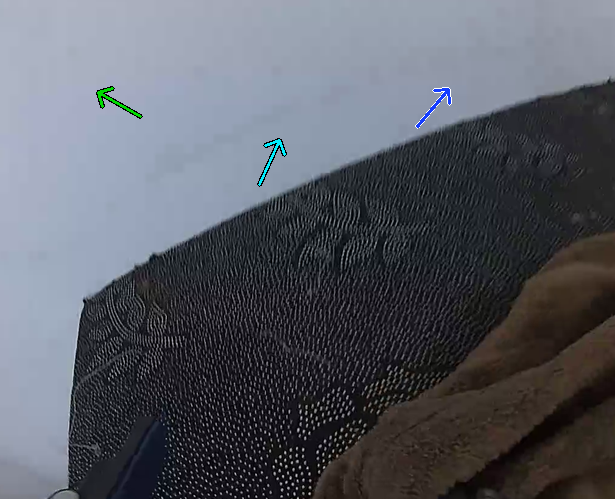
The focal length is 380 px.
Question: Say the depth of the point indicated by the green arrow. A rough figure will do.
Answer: about 19 centimeters

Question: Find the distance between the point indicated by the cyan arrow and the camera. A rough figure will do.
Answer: about 25 centimeters

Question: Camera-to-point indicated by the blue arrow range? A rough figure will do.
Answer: about 27 centimeters

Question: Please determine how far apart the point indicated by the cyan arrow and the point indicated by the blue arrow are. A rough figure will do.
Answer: about 14 centimeters

